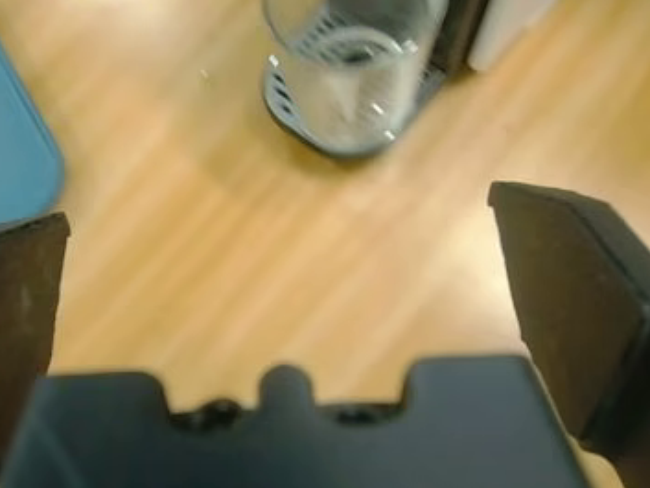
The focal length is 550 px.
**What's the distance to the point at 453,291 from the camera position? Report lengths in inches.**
12in.

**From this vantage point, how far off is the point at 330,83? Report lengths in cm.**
23cm.

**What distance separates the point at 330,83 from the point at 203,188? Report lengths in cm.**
12cm.

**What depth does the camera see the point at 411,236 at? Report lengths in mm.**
306mm.

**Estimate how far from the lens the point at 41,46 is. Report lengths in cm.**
35cm.

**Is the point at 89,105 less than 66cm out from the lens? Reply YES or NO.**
YES.

